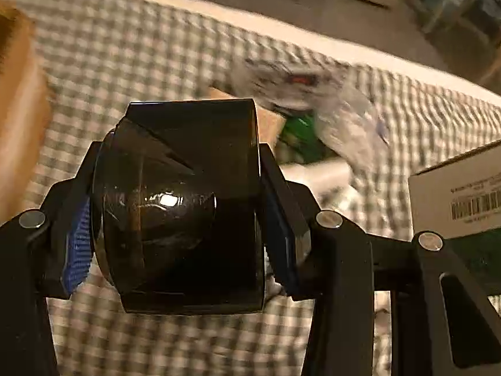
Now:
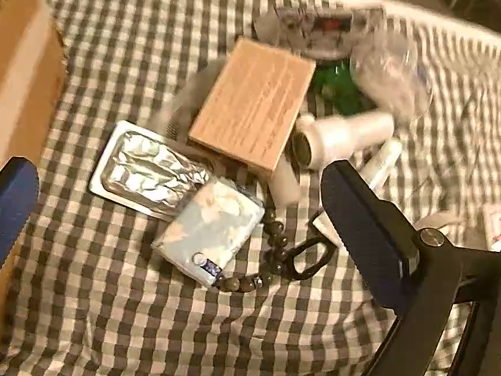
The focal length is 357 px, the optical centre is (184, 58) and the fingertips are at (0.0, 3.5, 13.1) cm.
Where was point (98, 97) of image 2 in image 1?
[81, 136]
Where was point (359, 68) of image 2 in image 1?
[323, 121]
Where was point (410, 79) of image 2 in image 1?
[370, 135]
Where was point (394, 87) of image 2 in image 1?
[354, 142]
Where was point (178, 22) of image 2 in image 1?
[157, 65]
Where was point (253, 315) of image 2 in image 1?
[216, 336]
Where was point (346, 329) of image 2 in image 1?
[296, 350]
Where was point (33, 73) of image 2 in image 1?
[26, 123]
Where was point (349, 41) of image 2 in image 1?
[316, 94]
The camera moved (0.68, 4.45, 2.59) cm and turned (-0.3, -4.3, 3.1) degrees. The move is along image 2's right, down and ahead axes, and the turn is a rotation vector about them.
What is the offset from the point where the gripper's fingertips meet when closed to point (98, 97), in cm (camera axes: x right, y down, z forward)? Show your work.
Same point in image 1: (81, 136)
Lens distortion: too large to triangulate
Estimated depth: about 31.4 cm
Right of the camera: about -7.7 cm
Down from the camera: about 3.5 cm
From the fingertips = (right, down, depth) - fingertips = (-7.7, 3.5, 31.4) - (0.0, 3.5, 13.1) = (-7.7, 0.0, 18.3) cm
Would closing now pinch that exact spot? no
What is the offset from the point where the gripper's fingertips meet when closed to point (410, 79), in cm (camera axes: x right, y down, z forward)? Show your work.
Same point in image 1: (370, 135)
Lens distortion: too large to triangulate
Estimated depth: about 28.8 cm
Right of the camera: about 21.4 cm
Down from the camera: about 2.0 cm
From the fingertips = (right, down, depth) - fingertips = (21.4, 2.0, 28.8) - (0.0, 3.5, 13.1) = (21.4, -1.5, 15.7) cm
Would closing now pinch that exact spot? no
